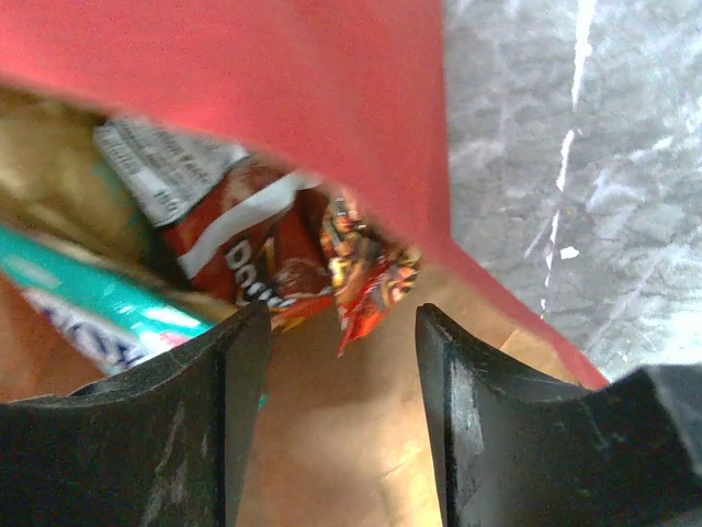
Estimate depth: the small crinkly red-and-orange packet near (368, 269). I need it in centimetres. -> Around 18.7 cm
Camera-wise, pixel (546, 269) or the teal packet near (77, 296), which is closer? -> The teal packet near (77, 296)
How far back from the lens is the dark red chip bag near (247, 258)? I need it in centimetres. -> Around 20.3 cm
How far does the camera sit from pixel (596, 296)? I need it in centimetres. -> Around 22.4 cm
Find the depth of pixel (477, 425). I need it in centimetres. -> Around 7.6 cm
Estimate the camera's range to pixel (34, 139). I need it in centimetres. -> Around 17.3 cm
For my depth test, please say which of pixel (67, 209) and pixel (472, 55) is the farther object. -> Pixel (472, 55)
